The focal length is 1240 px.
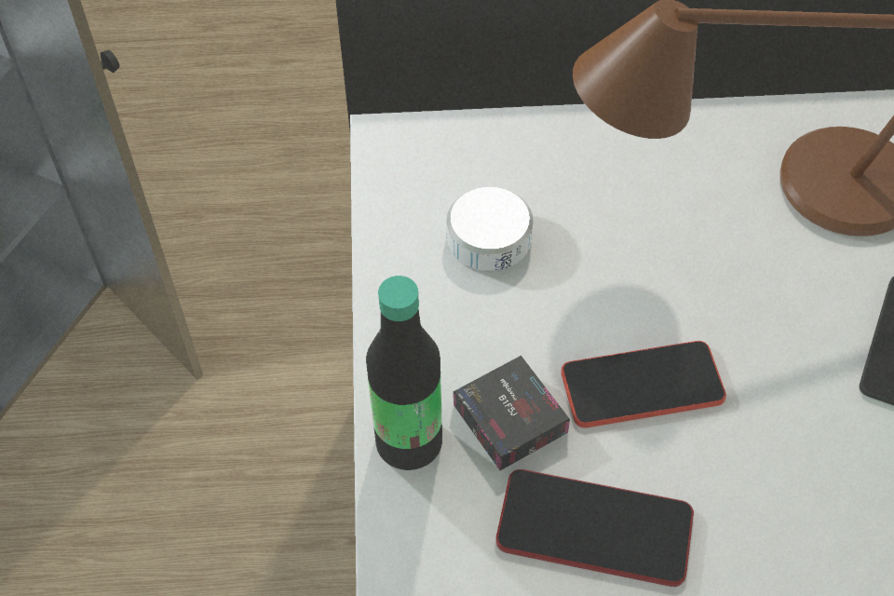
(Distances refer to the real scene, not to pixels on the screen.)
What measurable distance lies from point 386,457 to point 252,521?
812mm

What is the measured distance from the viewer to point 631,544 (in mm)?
1041

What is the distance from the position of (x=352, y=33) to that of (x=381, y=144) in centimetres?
15.8

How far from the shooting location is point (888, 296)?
118.3 cm

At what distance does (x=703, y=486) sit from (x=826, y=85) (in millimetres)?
637

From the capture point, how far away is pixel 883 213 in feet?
4.031

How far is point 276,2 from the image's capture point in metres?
2.484

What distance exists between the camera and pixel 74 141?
1.674m

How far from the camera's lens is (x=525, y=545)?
1042 mm

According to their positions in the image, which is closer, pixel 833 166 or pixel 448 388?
pixel 448 388

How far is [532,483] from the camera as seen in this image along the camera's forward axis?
107.4cm

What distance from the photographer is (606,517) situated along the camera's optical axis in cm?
105.5

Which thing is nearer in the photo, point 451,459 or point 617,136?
point 451,459

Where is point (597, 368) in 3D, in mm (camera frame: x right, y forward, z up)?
(139, 1141, -65)

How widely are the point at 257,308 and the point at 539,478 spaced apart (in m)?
1.067

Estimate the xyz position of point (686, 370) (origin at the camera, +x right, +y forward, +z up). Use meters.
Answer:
(0.221, 1.139, -0.066)

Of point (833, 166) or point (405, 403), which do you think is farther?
point (833, 166)
